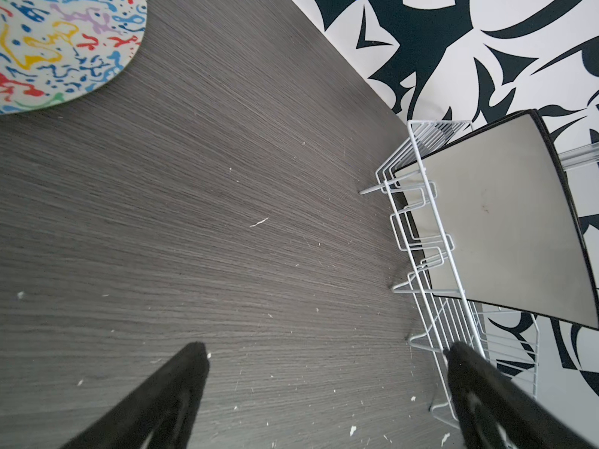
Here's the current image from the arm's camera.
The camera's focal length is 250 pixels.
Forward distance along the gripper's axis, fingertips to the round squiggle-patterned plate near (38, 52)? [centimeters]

13.2

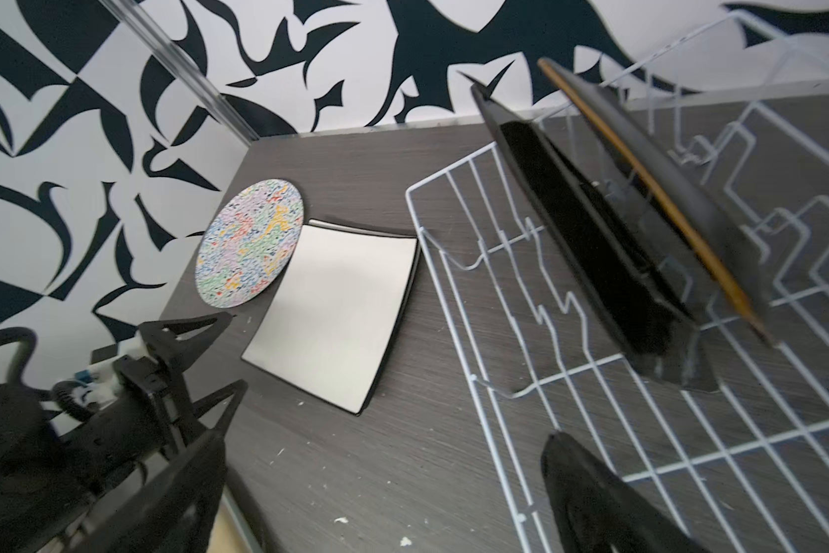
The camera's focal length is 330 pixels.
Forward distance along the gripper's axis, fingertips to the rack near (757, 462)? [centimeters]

9.6

